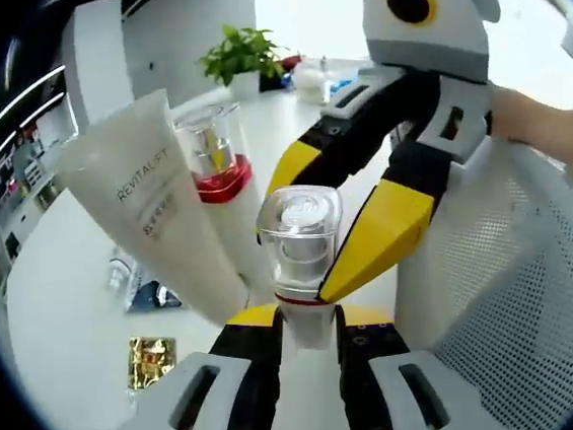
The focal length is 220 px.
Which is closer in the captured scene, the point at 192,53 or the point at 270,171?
the point at 270,171

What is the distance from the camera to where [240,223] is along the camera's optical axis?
0.412 ft

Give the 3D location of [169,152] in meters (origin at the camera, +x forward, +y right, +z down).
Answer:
(0.082, -0.052, -0.027)

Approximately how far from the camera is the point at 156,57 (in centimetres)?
180.2

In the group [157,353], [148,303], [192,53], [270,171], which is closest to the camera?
[157,353]

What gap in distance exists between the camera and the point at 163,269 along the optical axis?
0.081m

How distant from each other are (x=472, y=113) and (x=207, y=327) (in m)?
0.247

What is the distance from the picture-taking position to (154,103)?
0.227ft

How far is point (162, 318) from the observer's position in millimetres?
181

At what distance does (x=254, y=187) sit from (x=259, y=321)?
80 mm

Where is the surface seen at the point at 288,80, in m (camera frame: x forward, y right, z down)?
(0.886, 0.000, -0.642)

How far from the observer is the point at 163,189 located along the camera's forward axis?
80 millimetres

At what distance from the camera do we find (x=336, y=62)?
159.8 cm

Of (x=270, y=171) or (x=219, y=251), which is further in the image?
(x=270, y=171)

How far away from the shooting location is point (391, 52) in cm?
8.6

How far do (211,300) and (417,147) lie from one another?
126 millimetres

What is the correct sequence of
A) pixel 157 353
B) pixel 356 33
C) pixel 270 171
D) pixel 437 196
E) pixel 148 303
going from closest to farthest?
pixel 437 196 → pixel 157 353 → pixel 148 303 → pixel 270 171 → pixel 356 33

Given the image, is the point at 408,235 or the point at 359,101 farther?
the point at 359,101

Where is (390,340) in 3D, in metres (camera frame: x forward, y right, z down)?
(0.065, 0.039, 0.048)

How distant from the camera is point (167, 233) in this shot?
81mm

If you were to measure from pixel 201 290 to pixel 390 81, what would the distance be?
0.152 m

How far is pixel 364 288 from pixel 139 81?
338.1 centimetres

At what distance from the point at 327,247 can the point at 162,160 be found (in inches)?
2.96
